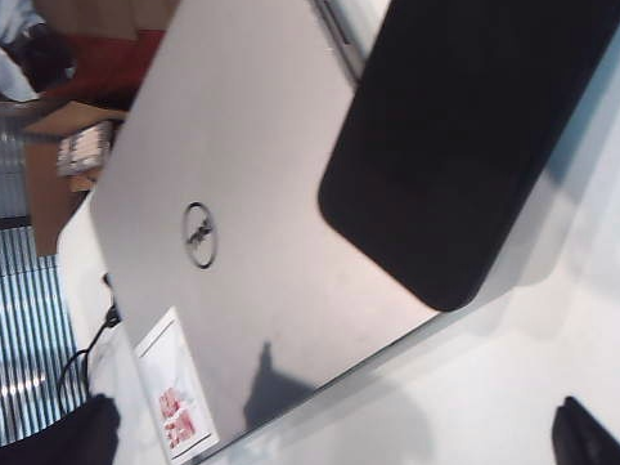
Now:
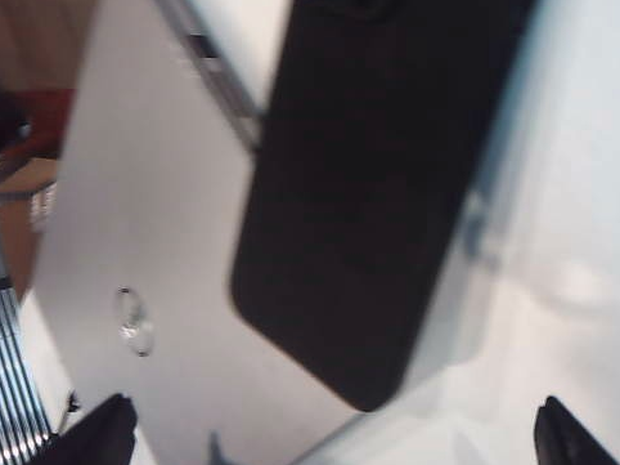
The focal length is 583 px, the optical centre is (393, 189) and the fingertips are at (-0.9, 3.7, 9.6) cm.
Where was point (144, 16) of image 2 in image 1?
out of view
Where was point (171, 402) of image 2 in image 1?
[225, 313]
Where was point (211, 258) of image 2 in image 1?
[295, 174]
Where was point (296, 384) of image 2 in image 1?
[366, 293]
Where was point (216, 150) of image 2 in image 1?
[318, 76]
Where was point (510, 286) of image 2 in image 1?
[584, 223]
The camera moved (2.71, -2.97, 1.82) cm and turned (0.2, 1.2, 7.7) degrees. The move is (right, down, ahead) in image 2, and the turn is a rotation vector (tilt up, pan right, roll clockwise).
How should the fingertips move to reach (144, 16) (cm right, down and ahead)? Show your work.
In image 1: out of view, so can't triangulate
Estimated depth ≈ 25.8 cm
Right of the camera = (x - centre x) × depth / focal length = (144 - 393) × 25.8 / 583 = -11.0 cm
Down from the camera = (y - centre y) × depth / focal length = (16 - 189) × 25.8 / 583 = -7.7 cm
Offset = (right, down, depth) - fingertips = (-11.0, -7.7, 25.8) - (-0.9, 3.7, 9.6) = (-10.1, -11.4, 16.2) cm
Between the fingers? no
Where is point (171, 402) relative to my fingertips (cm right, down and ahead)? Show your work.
In image 1: (225, 313)
Lens distortion: small
Without the rotation = (225, 313) rotated by (-0.2, -1.2, -7.7) degrees = (230, 338)
Disparity in y = 338 - 402 = -64 px
Pixels from centre = 338 - 189 = 149 px
Depth = (focal length × move down - pixels from centre × move ahead) / disparity = (583 × (-2.97) - 149 × 1.82) / (-64) = (-1731.51 - 271.18) / (-64) = -2002.69 / (-64) = 31.3 cm
Right of the camera = (x - centre x) × depth / focal length = (171 - 393) × 31.3 / 583 = -11.9 cm
Down from the camera = (y - centre y) × depth / focal length = (402 - 189) × 31.3 / 583 = 11.4 cm
Offset = (right, down, depth) - fingertips = (-11.9, 11.4, 31.3) - (-0.9, 3.7, 9.6) = (-11.0, 7.7, 21.7) cm
Between the fingers? no
